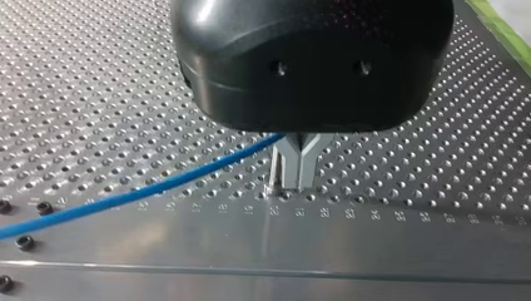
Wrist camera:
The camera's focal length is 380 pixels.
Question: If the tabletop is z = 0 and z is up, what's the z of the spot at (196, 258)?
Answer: 0 mm.

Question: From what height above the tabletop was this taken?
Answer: 226 mm.

